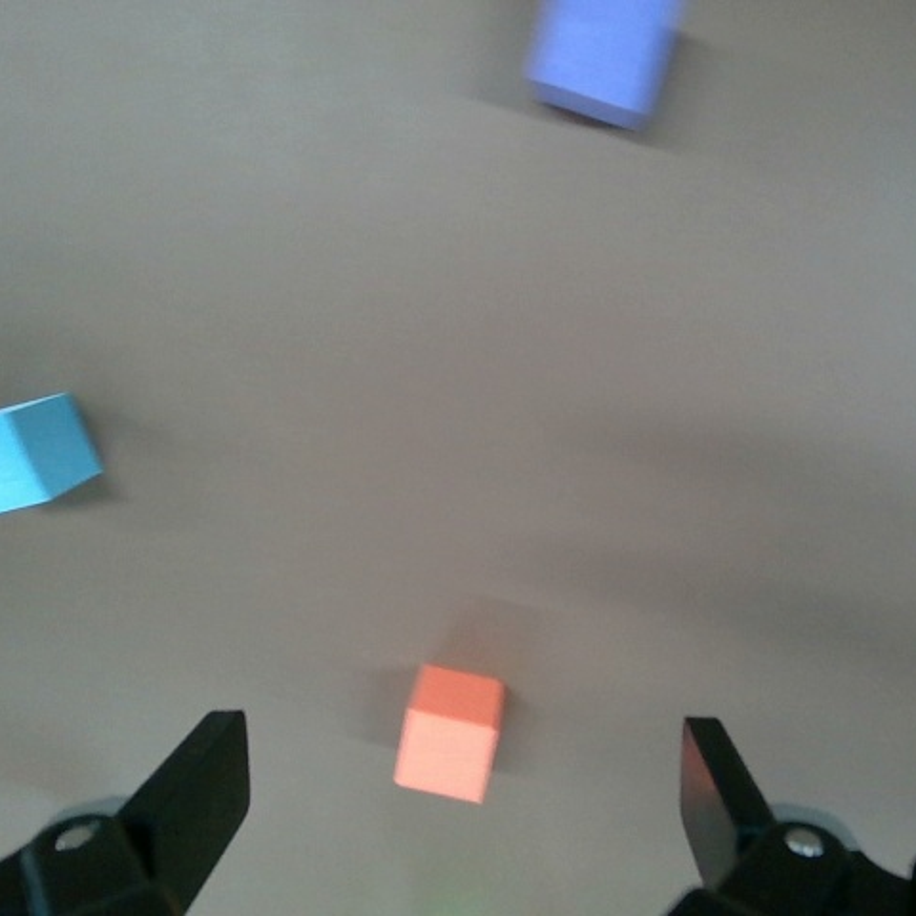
> Identify whether the orange block seen at 449,731 is left or right of the gripper in the image. Reply in plain English.
left
> left shift needed to align gripper with the purple block seen at 603,54? True or false?
False
> how much sideways and how much vertical for the gripper to target the sky-blue block seen at 16,455
Reply in plain English.
0.300 metres to the left and 0.029 metres up, then it's aligned.
> What's the forward offset of the orange block seen at 449,731 from the fingertips along the tool axis? Reply in plain English.
0.319 metres.
> Tell me whether the jaws would still fall short of the sky-blue block seen at 16,455 once pushed 0.1 metres along their axis. True or false?
True
> Going by the picture from the wrist, should the gripper shift up or shift down to point at the orange block seen at 449,731? Reply in plain English.
Head down to aim at the orange block seen at 449,731.
> Along the gripper's axis, how far is the purple block seen at 603,54 ahead of the jaws? Reply in plain English.
Looks like 0.237 metres.
